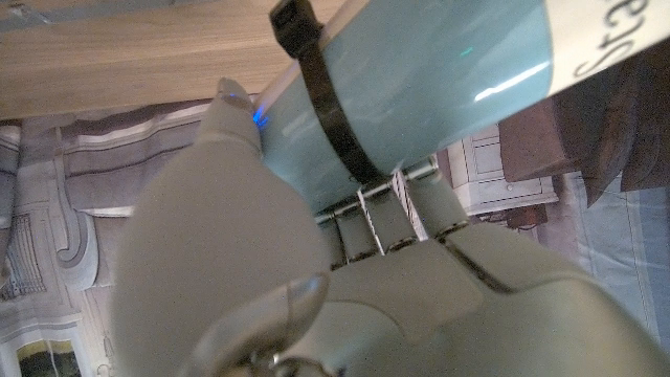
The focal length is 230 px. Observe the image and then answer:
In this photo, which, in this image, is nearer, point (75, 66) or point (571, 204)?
point (75, 66)

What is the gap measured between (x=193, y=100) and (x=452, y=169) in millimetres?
577

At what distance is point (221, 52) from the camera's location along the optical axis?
34.7 cm

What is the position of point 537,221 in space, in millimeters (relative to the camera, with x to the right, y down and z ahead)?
(431, 49, 487)

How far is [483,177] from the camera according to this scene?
1.589 ft

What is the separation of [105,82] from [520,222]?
82.7cm

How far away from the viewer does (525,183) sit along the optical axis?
1.592 feet

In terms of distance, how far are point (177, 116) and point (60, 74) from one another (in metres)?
0.173

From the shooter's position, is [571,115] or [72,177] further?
[72,177]

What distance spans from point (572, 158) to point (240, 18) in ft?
2.137

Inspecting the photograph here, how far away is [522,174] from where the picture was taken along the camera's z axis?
1.584 feet

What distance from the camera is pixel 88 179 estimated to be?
0.558m

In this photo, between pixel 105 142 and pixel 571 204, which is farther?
pixel 105 142

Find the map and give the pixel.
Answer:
(420, 72)

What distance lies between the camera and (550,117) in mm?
478

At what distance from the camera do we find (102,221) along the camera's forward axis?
568 mm

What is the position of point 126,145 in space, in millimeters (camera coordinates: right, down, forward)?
(-493, -113, 560)

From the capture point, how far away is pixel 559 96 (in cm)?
47.8
